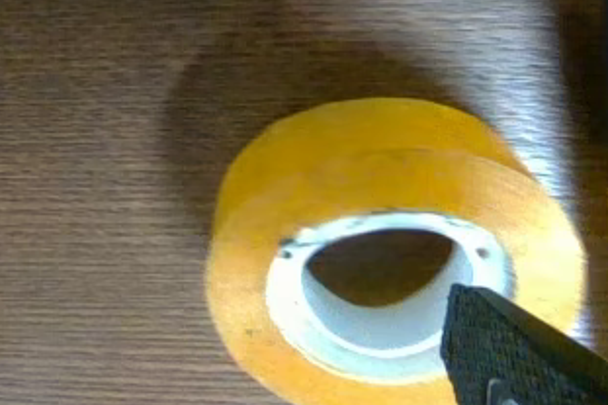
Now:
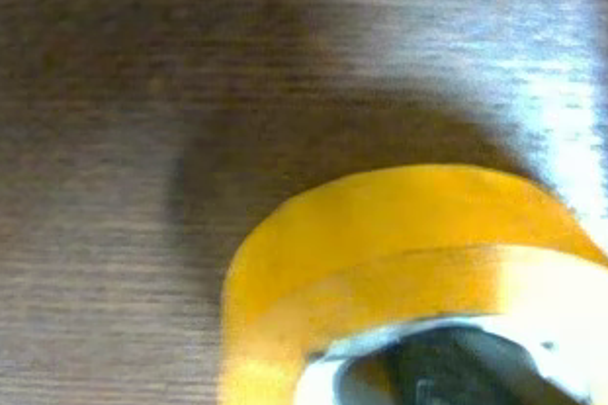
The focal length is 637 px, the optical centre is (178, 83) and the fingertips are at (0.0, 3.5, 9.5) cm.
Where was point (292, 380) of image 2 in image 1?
[266, 262]
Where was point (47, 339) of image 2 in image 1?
[83, 271]
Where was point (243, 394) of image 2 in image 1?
[226, 274]
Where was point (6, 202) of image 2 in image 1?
[46, 151]
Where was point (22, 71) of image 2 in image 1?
[58, 38]
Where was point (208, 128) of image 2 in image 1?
[209, 80]
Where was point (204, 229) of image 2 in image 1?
[209, 168]
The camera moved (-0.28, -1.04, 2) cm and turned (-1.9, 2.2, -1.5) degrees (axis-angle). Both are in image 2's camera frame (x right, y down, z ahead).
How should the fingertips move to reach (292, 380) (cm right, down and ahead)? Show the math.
Match in image 1: (266, 262)
Lens distortion: small
Without the rotation = (266, 262) rotated by (1.9, -2.2, 1.5) degrees = (236, 241)
Parallax in y = 241 − 380 = -139 px
Pixels from centre = 241 − 83 = 158 px
Depth = (focal length × move down − pixels from centre × move ahead) ÷ parallax = (637 × (-1.04) − 158 × 2) ÷ (-139) = (-662.48 − 316) ÷ (-139) = -978.48 ÷ (-139) = 7.0 cm
Right of the camera = (x − centre x) × depth ÷ focal length = (292 − 178) × 7.0 ÷ 637 = 1.3 cm
Down from the camera = (y − centre y) × depth ÷ focal length = (380 − 83) × 7.0 ÷ 637 = 3.3 cm
From the fingertips = (right, down, depth) − fingertips = (1.3, 3.3, 7.0) − (0.0, 3.5, 9.5) = (1.3, -0.2, -2.5) cm
Would the fingertips close on that exact spot? maybe
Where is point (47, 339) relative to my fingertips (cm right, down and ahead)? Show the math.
Match in image 1: (83, 271)
Lens distortion: small
Without the rotation = (83, 271) rotated by (1.9, -2.2, 1.5) degrees = (54, 247)
Parallax in y = 247 − 339 = -92 px
Pixels from centre = 247 − 83 = 164 px
Depth = (focal length × move down − pixels from centre × move ahead) ÷ parallax = (637 × (-1.04) − 164 × 2) ÷ (-92) = (-662.48 − 328) ÷ (-92) = -990.48 ÷ (-92) = 10.8 cm
Right of the camera = (x − centre x) × depth ÷ focal length = (47 − 178) × 10.8 ÷ 637 = -2.2 cm
Down from the camera = (y − centre y) × depth ÷ focal length = (339 − 83) × 10.8 ÷ 637 = 4.3 cm
From the fingertips = (right, down, depth) − fingertips = (-2.2, 4.3, 10.8) − (0.0, 3.5, 9.5) = (-2.2, 0.8, 1.3) cm
Would the fingertips close on that exact spot? maybe
